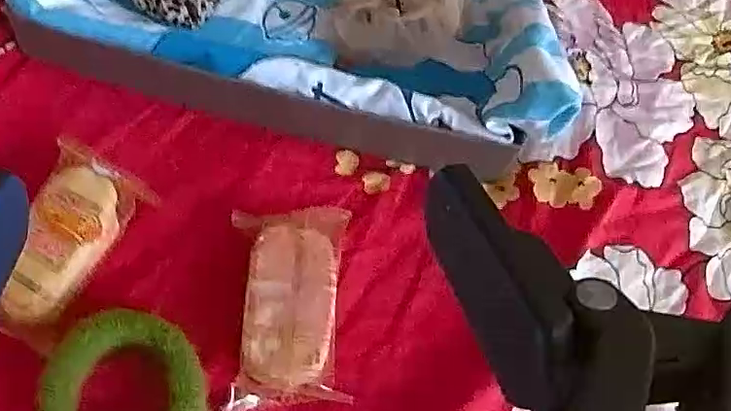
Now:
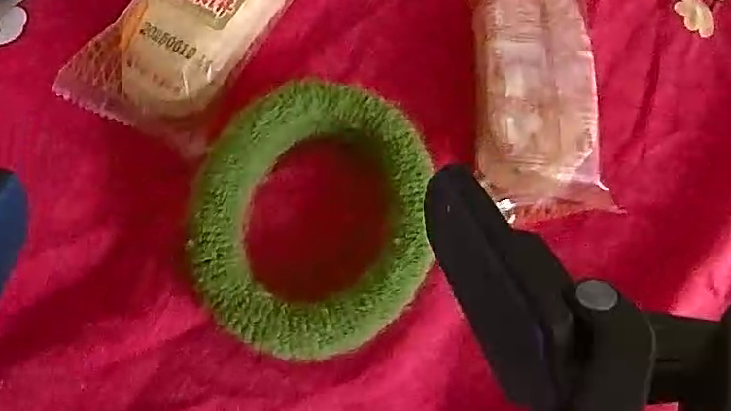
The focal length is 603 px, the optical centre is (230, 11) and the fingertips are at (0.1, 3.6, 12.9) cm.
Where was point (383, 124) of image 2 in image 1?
[165, 342]
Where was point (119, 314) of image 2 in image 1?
out of view
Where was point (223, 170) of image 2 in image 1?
[57, 371]
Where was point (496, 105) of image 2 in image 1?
[246, 331]
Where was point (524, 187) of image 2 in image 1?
[272, 384]
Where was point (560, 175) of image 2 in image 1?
[293, 381]
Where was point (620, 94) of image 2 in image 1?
[378, 304]
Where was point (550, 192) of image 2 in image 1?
[292, 388]
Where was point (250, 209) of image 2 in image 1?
[80, 393]
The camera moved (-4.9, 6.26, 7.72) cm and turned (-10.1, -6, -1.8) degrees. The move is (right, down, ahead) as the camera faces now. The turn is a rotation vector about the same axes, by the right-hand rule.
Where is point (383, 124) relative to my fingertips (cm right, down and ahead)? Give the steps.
Match in image 1: (165, 342)
Lens distortion: too large to triangulate
Estimated depth ~ 17.2 cm
Right of the camera ~ 4.5 cm
Down from the camera ~ 3.4 cm
From the fingertips = (right, down, depth) - fingertips = (4.5, 3.4, 17.2) - (0.1, 3.6, 12.9) = (4.4, -0.2, 4.3) cm
Is that point where the fingertips would close? no
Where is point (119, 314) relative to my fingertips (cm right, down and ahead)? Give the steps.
Match in image 1: out of view, so can't triangulate
Estimated depth ~ 15.1 cm
Right of the camera ~ -3.1 cm
Down from the camera ~ 8.5 cm
From the fingertips = (right, down, depth) - fingertips = (-3.1, 8.5, 15.1) - (0.1, 3.6, 12.9) = (-3.2, 4.9, 2.2) cm
Is that point where the fingertips would close? no
